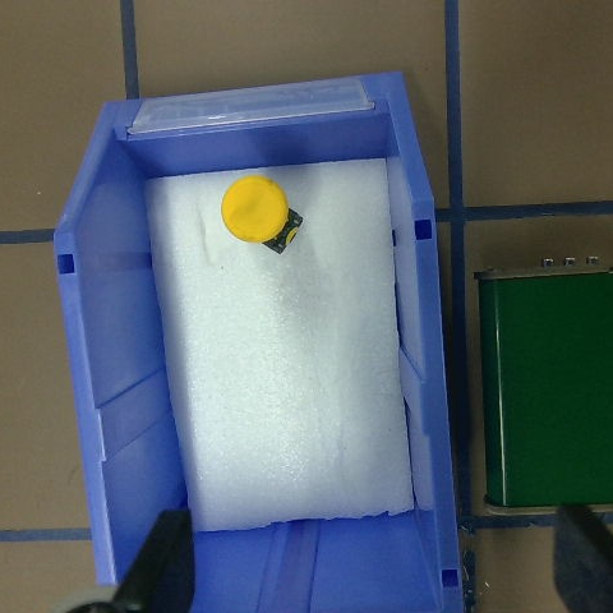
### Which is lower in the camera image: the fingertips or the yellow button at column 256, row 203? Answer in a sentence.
In the camera image, the fingertips appear lower than the yellow button at column 256, row 203.

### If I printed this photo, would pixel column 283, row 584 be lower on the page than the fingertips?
Yes.

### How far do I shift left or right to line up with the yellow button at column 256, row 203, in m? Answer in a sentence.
With respect to the gripper tips, the lateral displacement of the yellow button at column 256, row 203 is 0.05 m to the left.

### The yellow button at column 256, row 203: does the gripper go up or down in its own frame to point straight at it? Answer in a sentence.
In the end effector's frame, the vertical direction toward the yellow button at column 256, row 203 is up.

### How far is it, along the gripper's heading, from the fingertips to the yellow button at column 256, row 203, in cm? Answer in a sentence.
Along the tool axis, the yellow button at column 256, row 203 sits beyond the tool tip by 19 cm.

